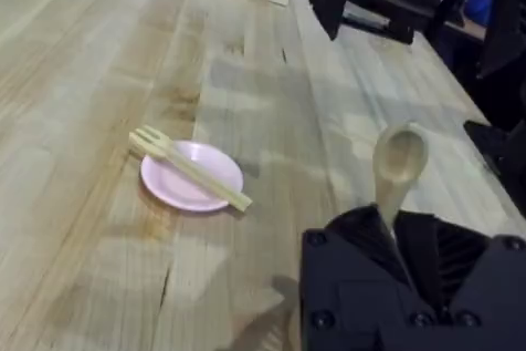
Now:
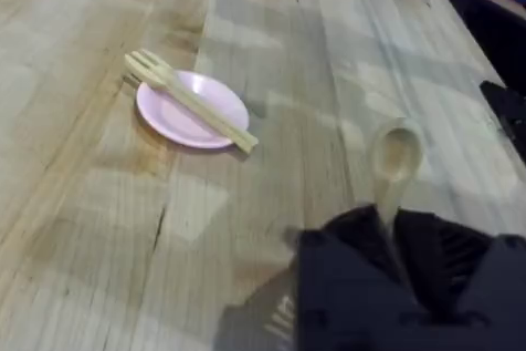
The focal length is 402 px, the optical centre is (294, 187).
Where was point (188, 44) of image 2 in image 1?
[186, 114]
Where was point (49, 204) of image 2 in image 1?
[66, 274]
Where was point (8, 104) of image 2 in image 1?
[28, 186]
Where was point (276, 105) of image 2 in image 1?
[268, 164]
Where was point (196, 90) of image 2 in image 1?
[194, 157]
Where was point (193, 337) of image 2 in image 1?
out of view
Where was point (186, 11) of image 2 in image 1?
[183, 84]
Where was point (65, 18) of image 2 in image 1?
[76, 102]
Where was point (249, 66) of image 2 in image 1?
[242, 129]
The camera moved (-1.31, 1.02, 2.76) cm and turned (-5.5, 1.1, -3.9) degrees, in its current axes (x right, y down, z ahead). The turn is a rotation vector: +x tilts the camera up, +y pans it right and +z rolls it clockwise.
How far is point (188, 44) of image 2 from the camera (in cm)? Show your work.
Same point in image 1: (186, 114)
Lens distortion: small
Without the rotation = (186, 114) rotated by (5.5, -1.1, 3.9) degrees = (182, 65)
Parallax in y = 65 - 44 = 21 px
Pixels from centre = 65 - 187 = -122 px
Depth = (focal length · move down - pixels from centre · move ahead) / parallax = (402 · 1.02 - (-122) · 2.76) / 21 = (410.04 - (-336.72)) / 21 = 746.76 / 21 = 35.6 cm
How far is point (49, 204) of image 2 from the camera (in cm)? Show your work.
Same point in image 1: (66, 274)
Lens distortion: small
Without the rotation = (66, 274) rotated by (5.5, -1.1, 3.9) degrees = (55, 219)
Parallax in y = 219 - 204 = 15 px
Pixels from centre = 219 - 187 = 32 px
Depth = (focal length · move down - pixels from centre · move ahead) / parallax = (402 · 1.02 - 32 · 2.76) / 15 = (410.04 - 88.32) / 15 = 321.72 / 15 = 21.4 cm
